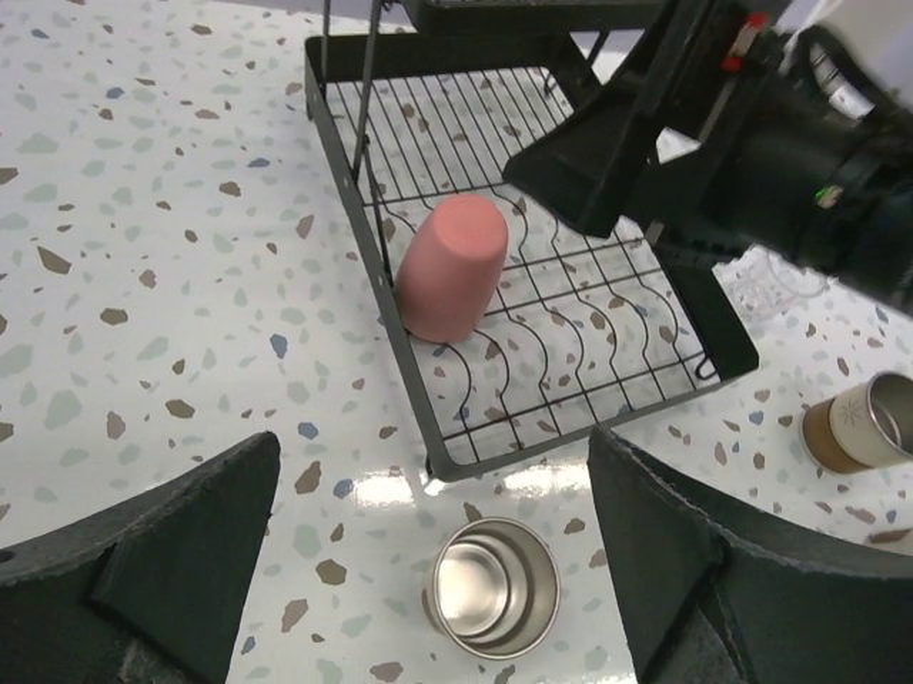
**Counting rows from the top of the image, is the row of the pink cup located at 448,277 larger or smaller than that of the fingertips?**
Smaller.

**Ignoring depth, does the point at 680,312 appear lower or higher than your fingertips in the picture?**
Higher.

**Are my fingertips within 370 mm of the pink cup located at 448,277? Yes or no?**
Yes.

